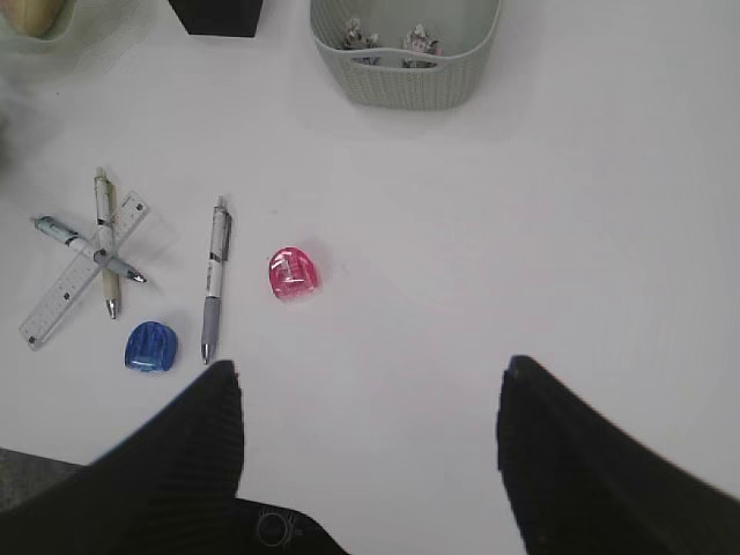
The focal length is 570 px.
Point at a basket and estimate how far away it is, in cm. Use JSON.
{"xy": [405, 72], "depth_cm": 44.8}
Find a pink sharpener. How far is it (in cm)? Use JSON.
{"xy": [291, 274], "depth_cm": 46.9}
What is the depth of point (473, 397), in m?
0.44
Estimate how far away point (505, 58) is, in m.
0.53
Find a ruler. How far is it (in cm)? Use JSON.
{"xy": [81, 272], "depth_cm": 49.2}
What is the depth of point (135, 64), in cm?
58.1
